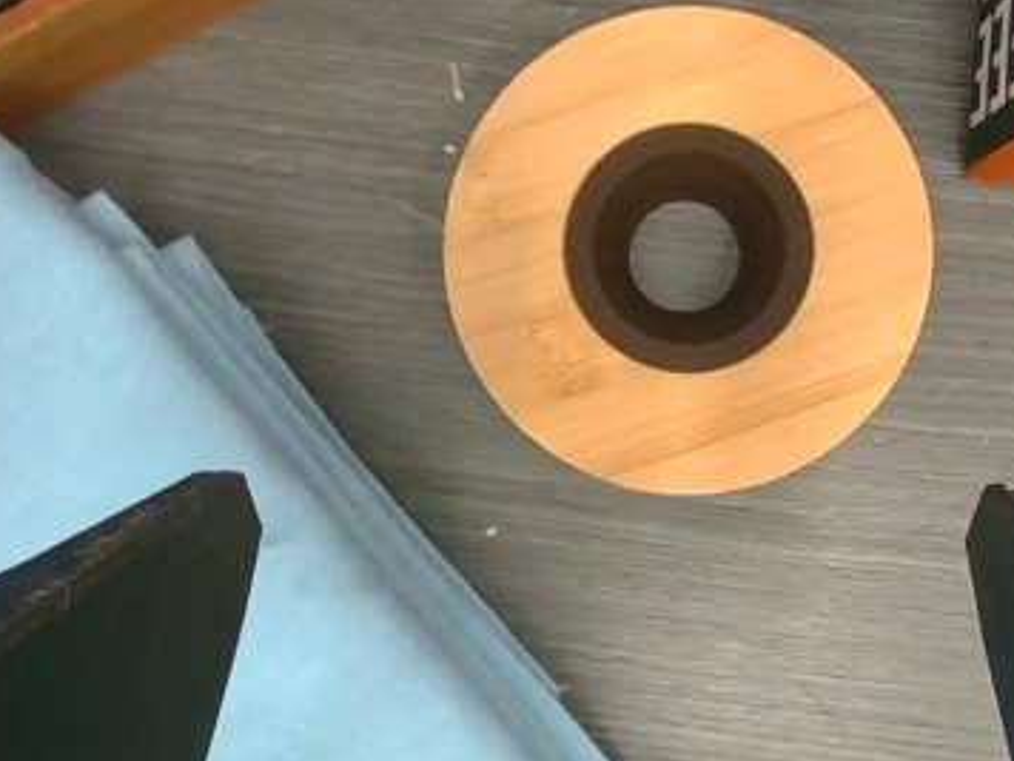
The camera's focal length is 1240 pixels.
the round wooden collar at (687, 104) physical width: 119 millimetres.
